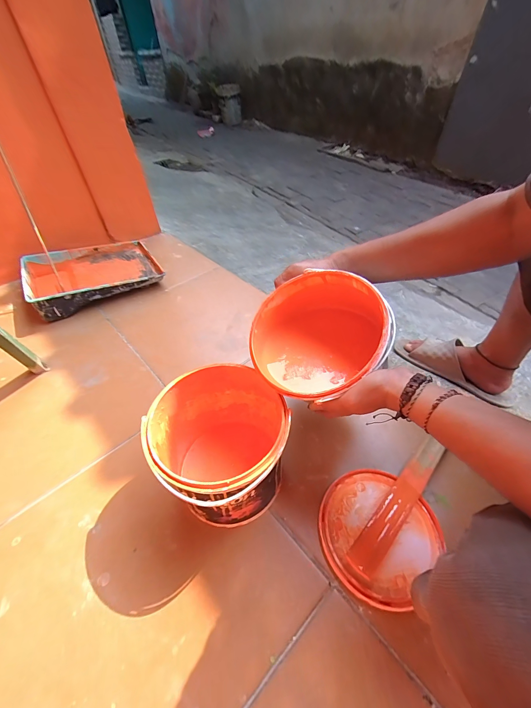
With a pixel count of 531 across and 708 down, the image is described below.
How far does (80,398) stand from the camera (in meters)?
0.636

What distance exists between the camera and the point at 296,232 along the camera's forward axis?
1492 millimetres

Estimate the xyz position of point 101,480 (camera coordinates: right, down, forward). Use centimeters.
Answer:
(-28.5, 22.0, 50.3)

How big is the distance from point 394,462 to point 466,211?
40.2 cm

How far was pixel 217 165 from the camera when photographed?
2.423 meters

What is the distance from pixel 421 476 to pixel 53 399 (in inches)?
29.44

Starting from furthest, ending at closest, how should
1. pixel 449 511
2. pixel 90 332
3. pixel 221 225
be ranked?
pixel 221 225
pixel 90 332
pixel 449 511

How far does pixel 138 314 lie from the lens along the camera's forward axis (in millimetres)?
812

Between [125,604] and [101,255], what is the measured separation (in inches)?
38.72

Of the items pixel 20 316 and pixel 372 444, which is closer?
pixel 372 444

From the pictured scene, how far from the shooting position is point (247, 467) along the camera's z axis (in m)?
0.493

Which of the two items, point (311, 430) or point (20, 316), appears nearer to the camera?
point (311, 430)

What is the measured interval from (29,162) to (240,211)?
94.7 centimetres

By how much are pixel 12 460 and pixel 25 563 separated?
189mm

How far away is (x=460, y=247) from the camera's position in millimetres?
343

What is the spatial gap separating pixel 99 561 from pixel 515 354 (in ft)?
2.647

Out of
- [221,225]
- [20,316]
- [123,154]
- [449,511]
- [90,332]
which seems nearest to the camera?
[449,511]

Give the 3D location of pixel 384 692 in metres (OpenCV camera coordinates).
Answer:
(0.135, 0.386, 0.326)

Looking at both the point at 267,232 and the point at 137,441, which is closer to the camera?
the point at 137,441

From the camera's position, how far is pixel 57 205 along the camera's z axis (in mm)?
1037

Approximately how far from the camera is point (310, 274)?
15.70 inches

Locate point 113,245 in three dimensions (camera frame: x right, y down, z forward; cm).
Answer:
(-53.3, -37.9, 100.6)

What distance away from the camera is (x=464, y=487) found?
1.548 feet
